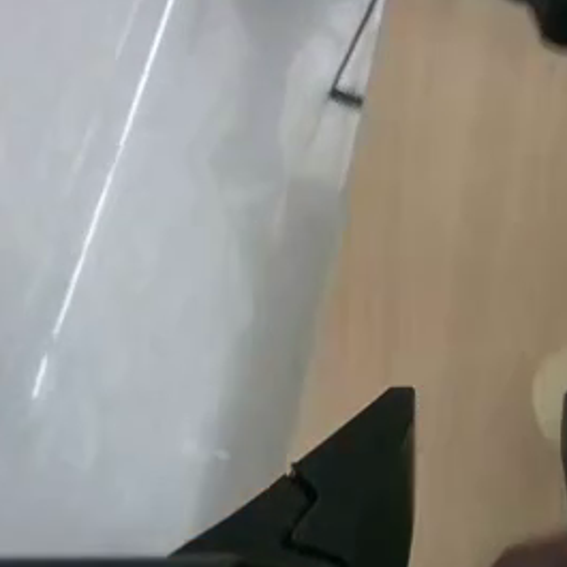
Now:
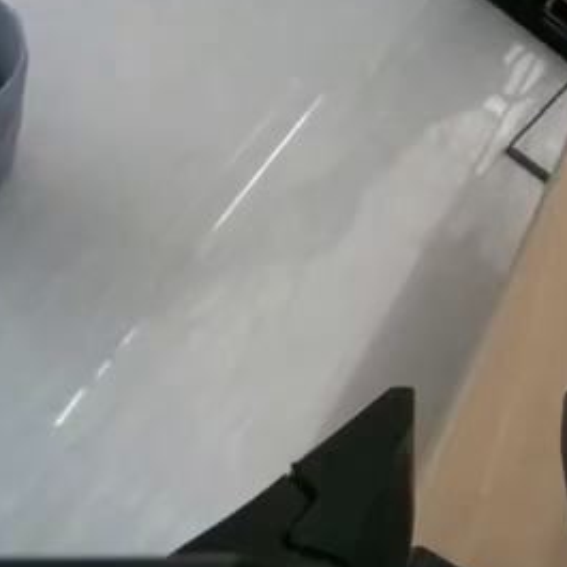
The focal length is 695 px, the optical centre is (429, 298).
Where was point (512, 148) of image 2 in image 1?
[339, 86]
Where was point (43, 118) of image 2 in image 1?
out of view
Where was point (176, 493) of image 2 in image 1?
out of view
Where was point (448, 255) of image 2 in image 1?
[293, 240]
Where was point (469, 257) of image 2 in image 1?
[316, 233]
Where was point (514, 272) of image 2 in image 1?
[322, 313]
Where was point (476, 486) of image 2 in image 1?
hidden
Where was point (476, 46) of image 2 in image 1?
out of view
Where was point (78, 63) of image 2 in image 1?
out of view
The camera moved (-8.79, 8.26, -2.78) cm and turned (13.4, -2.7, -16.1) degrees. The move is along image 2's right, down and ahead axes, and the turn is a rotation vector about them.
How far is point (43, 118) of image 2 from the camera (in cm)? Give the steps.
In image 1: out of view, so can't triangulate
Depth ≈ 41.9 cm
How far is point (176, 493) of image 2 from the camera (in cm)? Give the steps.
In image 1: out of view, so can't triangulate
Depth ≈ 36.9 cm
